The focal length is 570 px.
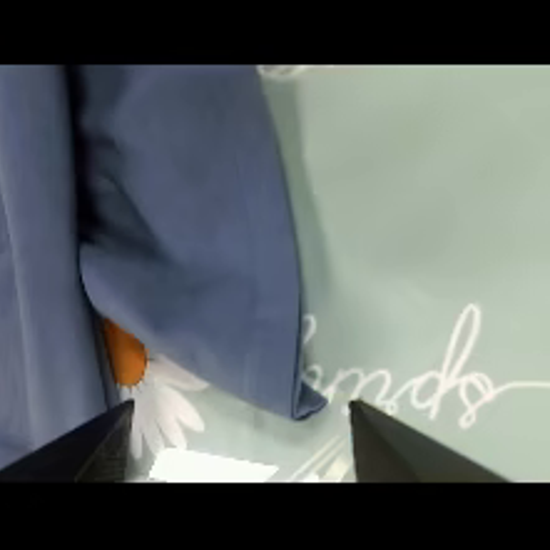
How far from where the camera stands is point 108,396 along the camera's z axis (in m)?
0.316

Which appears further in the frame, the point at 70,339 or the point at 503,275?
the point at 70,339

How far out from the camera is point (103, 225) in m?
0.302

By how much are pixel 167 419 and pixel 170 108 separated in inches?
6.44

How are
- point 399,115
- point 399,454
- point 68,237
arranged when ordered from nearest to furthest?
point 399,454, point 399,115, point 68,237

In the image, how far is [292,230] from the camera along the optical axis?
243mm

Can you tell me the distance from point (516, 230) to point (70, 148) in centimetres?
21.8

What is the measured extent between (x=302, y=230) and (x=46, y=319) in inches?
6.15

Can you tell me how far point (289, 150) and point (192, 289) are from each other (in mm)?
84

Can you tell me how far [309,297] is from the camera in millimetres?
245

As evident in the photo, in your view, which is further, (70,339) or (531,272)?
(70,339)

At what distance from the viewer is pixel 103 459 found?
15.7 cm

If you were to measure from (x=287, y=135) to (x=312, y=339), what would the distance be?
0.087 m

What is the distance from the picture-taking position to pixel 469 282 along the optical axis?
209 millimetres

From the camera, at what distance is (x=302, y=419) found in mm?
256

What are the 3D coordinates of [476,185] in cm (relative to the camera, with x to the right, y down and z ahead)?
(6.9, -3.0, 20.2)

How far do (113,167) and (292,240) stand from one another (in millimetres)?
111

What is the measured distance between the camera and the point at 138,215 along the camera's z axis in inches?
11.42

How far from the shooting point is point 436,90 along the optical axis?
0.665 feet

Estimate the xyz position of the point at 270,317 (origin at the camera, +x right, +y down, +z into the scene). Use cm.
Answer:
(-0.2, 1.9, 25.8)

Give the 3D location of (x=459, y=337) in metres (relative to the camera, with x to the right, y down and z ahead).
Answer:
(0.068, 0.023, 0.214)

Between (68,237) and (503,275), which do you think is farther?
(68,237)

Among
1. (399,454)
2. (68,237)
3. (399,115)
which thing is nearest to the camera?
(399,454)
